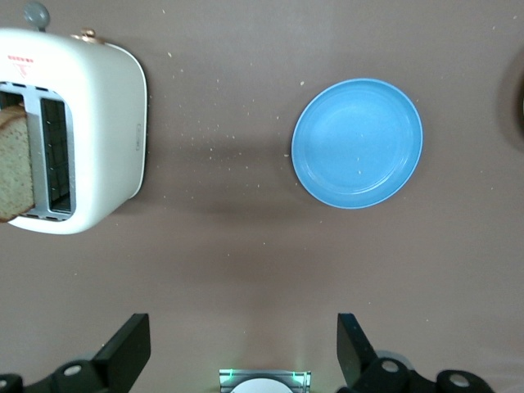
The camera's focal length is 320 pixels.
### What would you say the width of the blue plate is? Tell me briefly.
200 millimetres, roughly.

### Tell which is farther away: the blue plate or the white toaster. Tell me briefly.
Looks like the blue plate.

### How much is the distance from the white toaster located at (102, 115) to the blue plate located at (358, 143)? Answer in a sentence.
It's about 357 millimetres.

